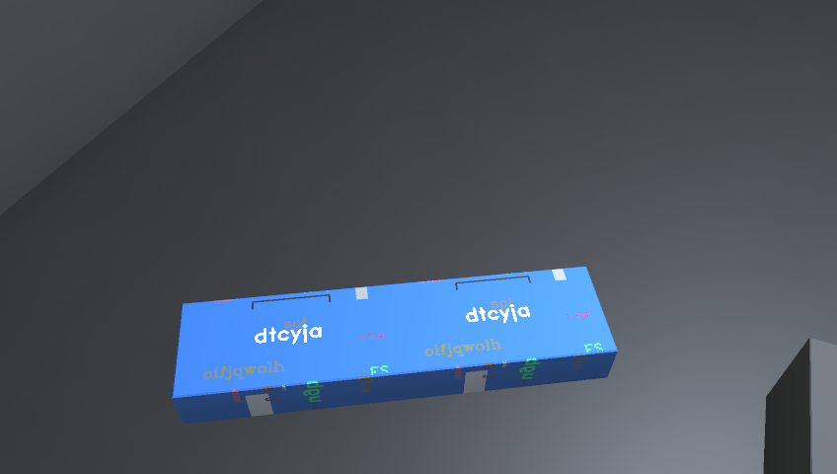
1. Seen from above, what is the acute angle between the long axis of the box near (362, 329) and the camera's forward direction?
around 81°
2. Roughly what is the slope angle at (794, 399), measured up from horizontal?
around 90°
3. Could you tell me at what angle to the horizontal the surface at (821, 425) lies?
around 0°
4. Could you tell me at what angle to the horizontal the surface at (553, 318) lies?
around 0°
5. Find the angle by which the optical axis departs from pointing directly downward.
around 42°
